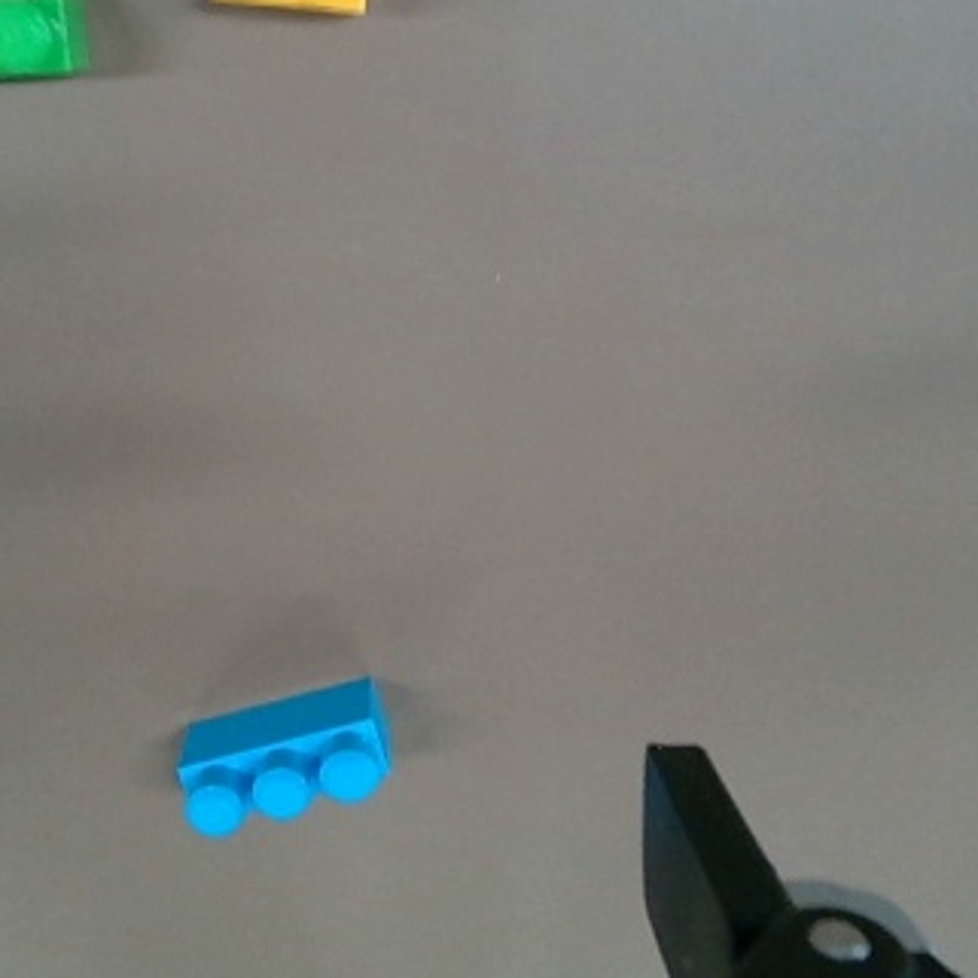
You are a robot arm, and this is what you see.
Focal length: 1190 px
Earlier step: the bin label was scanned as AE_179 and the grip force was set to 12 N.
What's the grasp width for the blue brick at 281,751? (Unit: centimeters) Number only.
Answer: 5.6
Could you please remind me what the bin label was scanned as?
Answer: The bin label was scanned as AE_179.
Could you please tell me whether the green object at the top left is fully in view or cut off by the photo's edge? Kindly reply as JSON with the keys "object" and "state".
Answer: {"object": "green object", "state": "cut off"}
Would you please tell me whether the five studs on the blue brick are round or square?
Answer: Round, but three are visible, not five.
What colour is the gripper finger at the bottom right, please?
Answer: Black.
